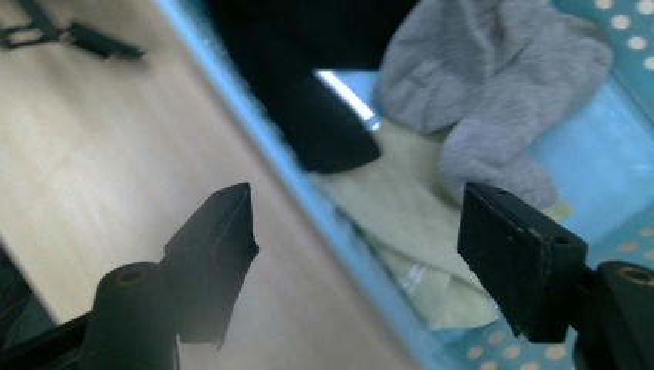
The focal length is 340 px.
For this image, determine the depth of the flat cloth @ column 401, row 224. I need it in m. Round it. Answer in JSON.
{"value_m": 0.21}
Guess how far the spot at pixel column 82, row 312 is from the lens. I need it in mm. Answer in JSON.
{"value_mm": 228}
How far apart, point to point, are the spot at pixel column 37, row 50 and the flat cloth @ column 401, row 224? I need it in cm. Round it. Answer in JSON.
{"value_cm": 27}
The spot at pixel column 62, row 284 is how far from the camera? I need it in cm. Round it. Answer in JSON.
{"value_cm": 23}
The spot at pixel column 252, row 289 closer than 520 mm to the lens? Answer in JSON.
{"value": true}
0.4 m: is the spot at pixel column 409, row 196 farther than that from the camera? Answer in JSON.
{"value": false}
